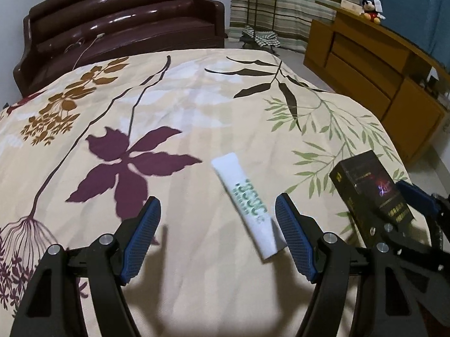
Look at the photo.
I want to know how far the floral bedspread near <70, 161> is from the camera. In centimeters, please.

Around 17 cm

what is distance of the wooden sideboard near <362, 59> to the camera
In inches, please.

Around 39 in

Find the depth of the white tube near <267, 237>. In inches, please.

Around 5 in

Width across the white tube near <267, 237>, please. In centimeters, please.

Around 2 cm

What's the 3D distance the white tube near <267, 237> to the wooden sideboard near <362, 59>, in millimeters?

Around 1460 mm

